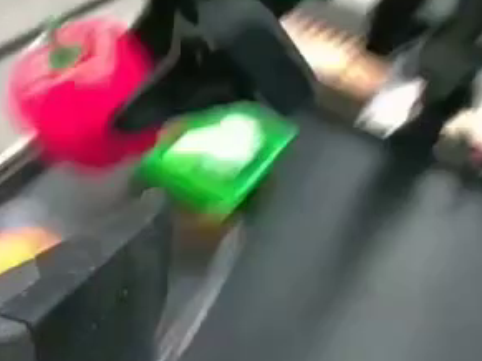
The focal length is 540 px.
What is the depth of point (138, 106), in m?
0.273
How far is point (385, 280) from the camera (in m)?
0.557
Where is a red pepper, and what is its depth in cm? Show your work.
Pixel: (78, 75)
Endpoints: (75, 22), (86, 168)
Span in the image = sqrt((86 - 75)^2 + (168 - 22)^2) = 146 px
Real span: about 7.9 cm
Depth = focal length * real span / span in the image = 540 * 7.9 / 146 = 29.2 cm
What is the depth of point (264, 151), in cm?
62.0
